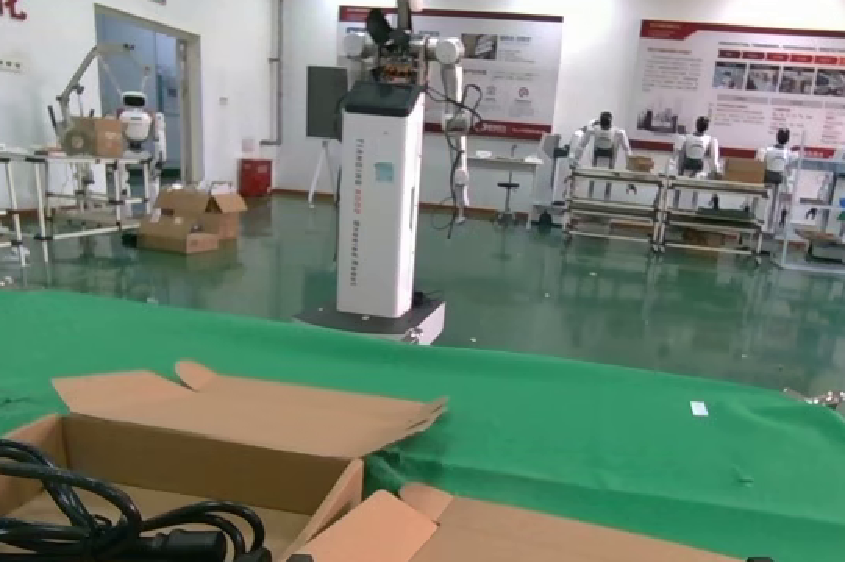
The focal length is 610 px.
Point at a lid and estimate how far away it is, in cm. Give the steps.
Location: (246, 411)
Edges: (63, 379), (415, 433)
Size in the image = √((415 − 63)² + (433 − 379)²) = 356 px
Real size ≈ 31.9 cm
Depth = focal length × real size ÷ size in the image = 610 × 31.9 ÷ 356 = 54.7 cm
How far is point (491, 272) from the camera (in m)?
4.722
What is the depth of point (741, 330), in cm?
382.2
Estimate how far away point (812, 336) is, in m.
3.823
